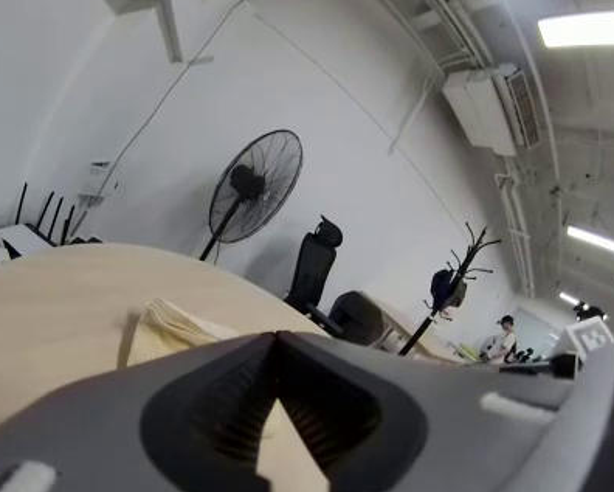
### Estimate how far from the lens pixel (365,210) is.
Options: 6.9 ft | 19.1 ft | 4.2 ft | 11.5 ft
6.9 ft

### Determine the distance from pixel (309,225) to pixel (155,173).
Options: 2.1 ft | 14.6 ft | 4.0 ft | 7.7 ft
4.0 ft

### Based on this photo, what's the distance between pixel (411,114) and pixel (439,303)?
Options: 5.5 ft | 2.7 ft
5.5 ft

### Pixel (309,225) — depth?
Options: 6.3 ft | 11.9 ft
6.3 ft

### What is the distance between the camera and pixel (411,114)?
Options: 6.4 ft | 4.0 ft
6.4 ft

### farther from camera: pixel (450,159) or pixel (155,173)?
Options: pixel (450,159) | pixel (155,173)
pixel (450,159)

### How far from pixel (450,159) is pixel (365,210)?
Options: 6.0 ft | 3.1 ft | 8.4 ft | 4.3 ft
4.3 ft

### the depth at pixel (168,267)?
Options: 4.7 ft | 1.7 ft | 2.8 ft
1.7 ft

